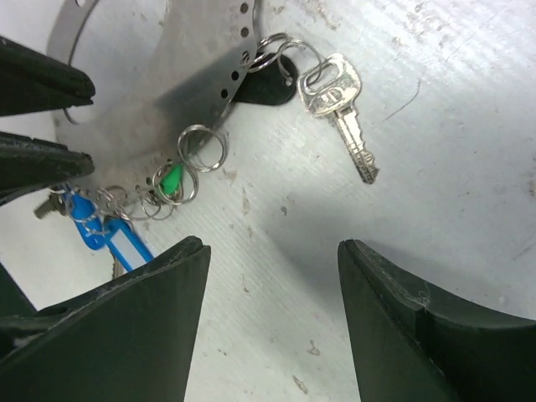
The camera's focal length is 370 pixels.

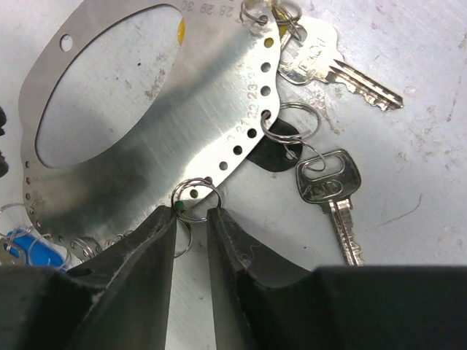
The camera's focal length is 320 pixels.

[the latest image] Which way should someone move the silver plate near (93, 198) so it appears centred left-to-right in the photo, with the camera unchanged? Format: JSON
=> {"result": "right"}
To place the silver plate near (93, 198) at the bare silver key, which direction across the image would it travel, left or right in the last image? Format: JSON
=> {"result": "right"}
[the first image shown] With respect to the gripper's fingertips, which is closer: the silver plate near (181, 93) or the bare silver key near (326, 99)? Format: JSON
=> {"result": "bare silver key"}
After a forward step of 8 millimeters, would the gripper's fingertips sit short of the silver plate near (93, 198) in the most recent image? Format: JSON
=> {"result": true}
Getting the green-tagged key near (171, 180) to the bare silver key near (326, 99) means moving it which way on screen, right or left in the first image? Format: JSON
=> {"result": "right"}
